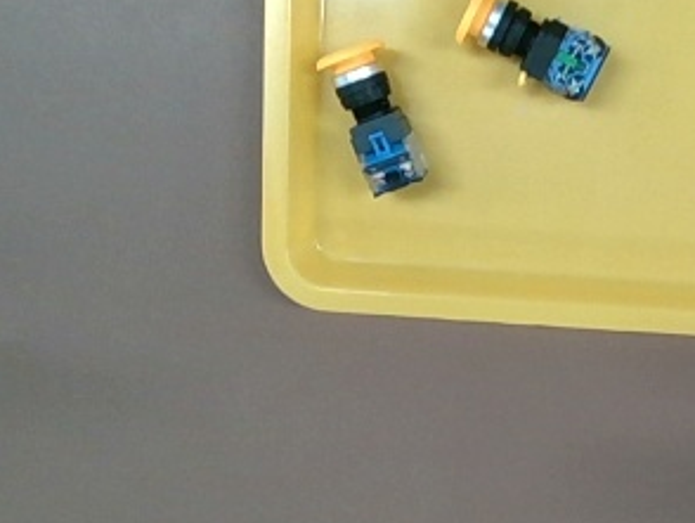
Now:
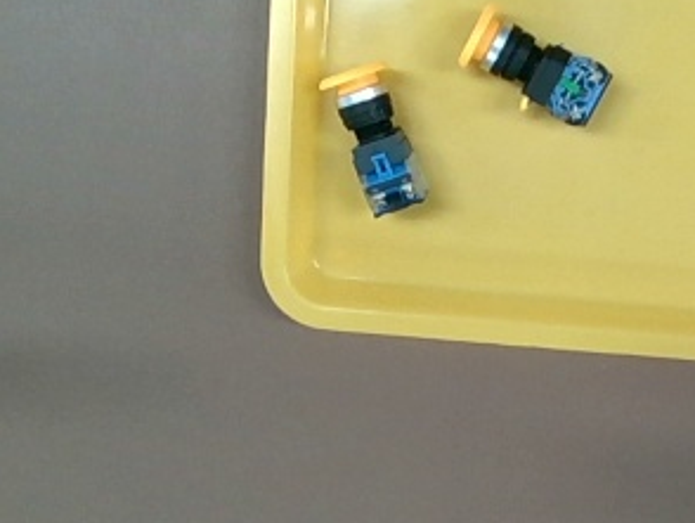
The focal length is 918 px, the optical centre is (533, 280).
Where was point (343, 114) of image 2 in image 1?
[340, 94]
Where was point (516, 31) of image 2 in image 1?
[512, 6]
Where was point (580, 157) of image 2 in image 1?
[579, 132]
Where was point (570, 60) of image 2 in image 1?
[567, 34]
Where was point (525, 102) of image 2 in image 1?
[523, 78]
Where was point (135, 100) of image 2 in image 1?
[135, 86]
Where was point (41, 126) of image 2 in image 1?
[42, 114]
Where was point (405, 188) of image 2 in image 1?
[404, 166]
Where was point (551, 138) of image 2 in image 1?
[550, 113]
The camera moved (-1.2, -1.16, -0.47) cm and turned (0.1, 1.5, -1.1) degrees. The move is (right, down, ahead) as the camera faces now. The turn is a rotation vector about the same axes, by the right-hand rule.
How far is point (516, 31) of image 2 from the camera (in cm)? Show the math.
In image 1: (512, 6)
Lens distortion: small
Corrected for the turn = (512, 6) rotated by (-0.1, -1.5, 1.1) degrees = (493, 7)
Disparity in y = 7 - 31 = -24 px
Pixels from centre = 7 - 280 = -273 px
Depth = (focal length * move down - pixels from centre * move ahead) / disparity = (918 * (-1.16) - (-273) * (-0.47)) / (-24) = (-1064.88 - 128.31) / (-24) = -1193.19 / (-24) = 49.7 cm
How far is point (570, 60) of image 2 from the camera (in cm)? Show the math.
In image 1: (567, 34)
Lens distortion: small
Corrected for the turn = (567, 34) rotated by (-0.1, -1.5, 1.1) degrees = (548, 36)
Disparity in y = 36 - 60 = -24 px
Pixels from centre = 36 - 280 = -244 px
Depth = (focal length * move down - pixels from centre * move ahead) / disparity = (918 * (-1.16) - (-244) * (-0.47)) / (-24) = (-1064.88 - 114.68) / (-24) = -1179.56 / (-24) = 49.1 cm
